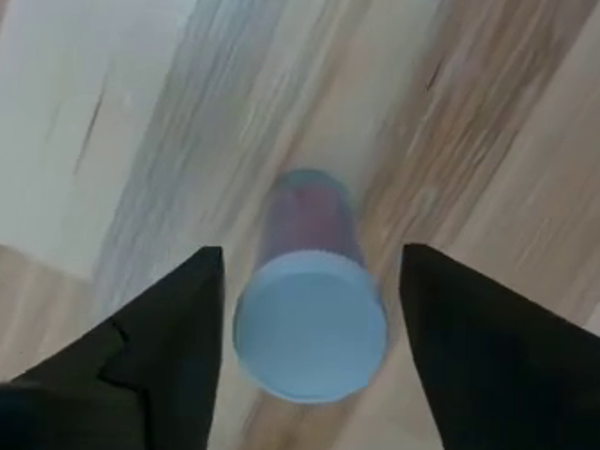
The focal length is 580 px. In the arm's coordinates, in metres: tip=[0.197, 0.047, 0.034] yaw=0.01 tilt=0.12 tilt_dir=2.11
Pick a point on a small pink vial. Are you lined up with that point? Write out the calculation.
Small pink vial: pixel (308, 293)
Spot straight below the gripper: (312, 273)
Offset right in the picture ≈ -0.001 m
Offset up in the picture ≈ 0.003 m
Picture right, in the arm's axes = (cos(yaw), sin(yaw)) = (cos(0.01), sin(0.01)) = (1.000, 0.010)
Picture up, in the arm's axes = (-sin(yaw), cos(yaw)) = (-0.010, 1.000)
Move = offset right × picture right + offset up × picture up = -0.001 × (1.000, 0.010) + 0.003 × (-0.010, 1.000) = (-0.001, 0.003) m
Target = tip + move = (0.197, 0.047) + (-0.001, 0.003) = (0.196, 0.050) m
Length of the move = √((-0.001)² + 0.003²) = 0.003 m
Lined up (within 0.02 m)? 0.003 < 0.02, so yes
